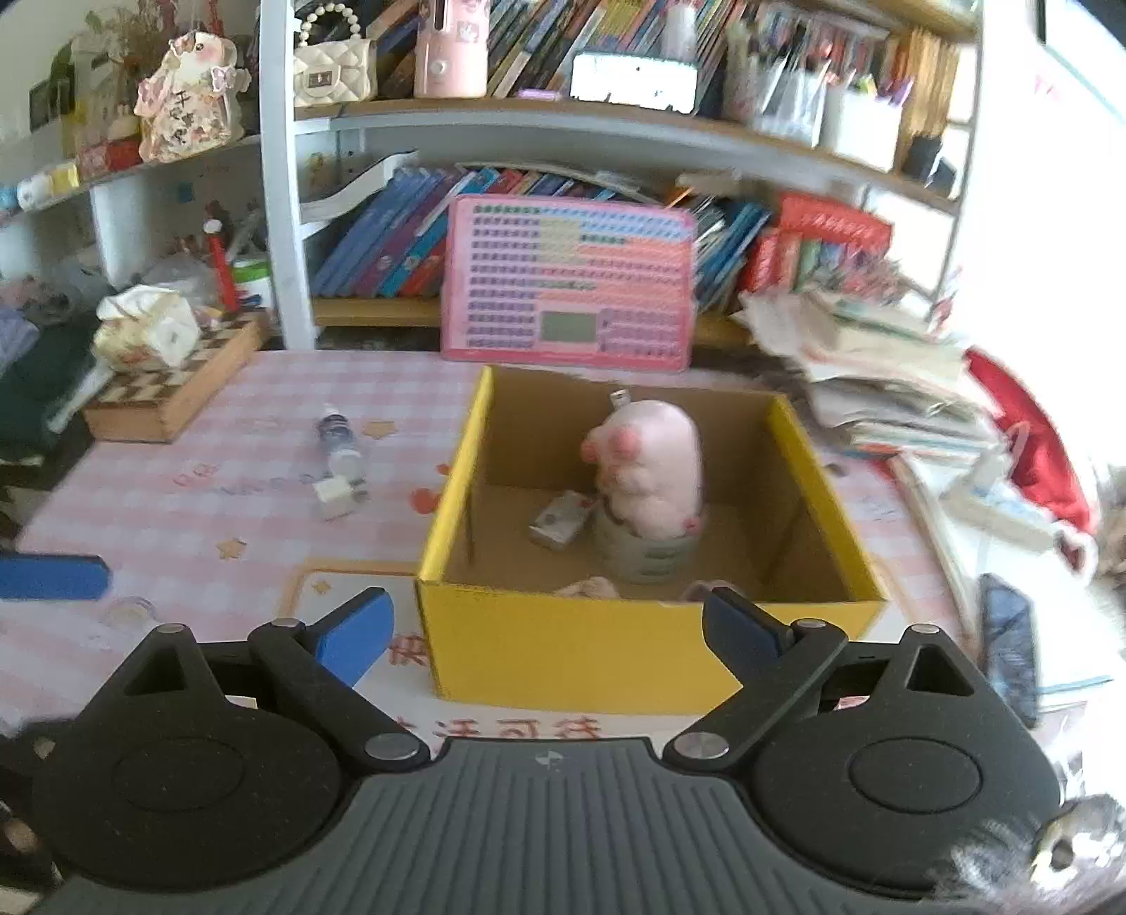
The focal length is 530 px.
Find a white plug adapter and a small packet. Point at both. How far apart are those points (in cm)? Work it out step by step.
White plug adapter: pixel (333, 497), depth ~ 41.3 cm
Small packet: pixel (560, 521), depth ~ 42.1 cm
Gap across the image ~ 19.0 cm
Depth gap = 42.1 - 41.3 = 0.8 cm
Total distance = sqrt(gap across the image**2 + depth gap**2) = sqrt(19.0**2 + 0.8**2) = 19.0 cm
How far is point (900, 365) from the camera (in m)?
0.533
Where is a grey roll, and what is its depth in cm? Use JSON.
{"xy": [644, 557], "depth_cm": 37.5}
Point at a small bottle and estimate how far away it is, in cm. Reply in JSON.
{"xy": [338, 440], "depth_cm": 46.3}
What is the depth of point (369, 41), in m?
0.453
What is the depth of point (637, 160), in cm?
73.1
